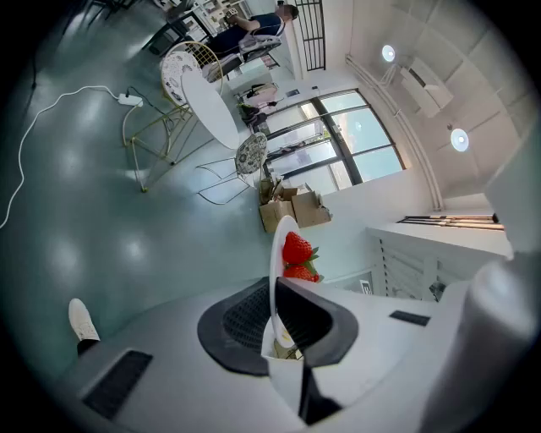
Find the distance between the spot at (275, 185) and the camera. Answer: The depth is 10.5 ft.
is the spot at (347, 196) behind the spot at (279, 164) depth-wise Answer: no
What's the spatial distance between the spot at (347, 196) and the spot at (338, 262)? Answer: Looks like 6.2 ft.
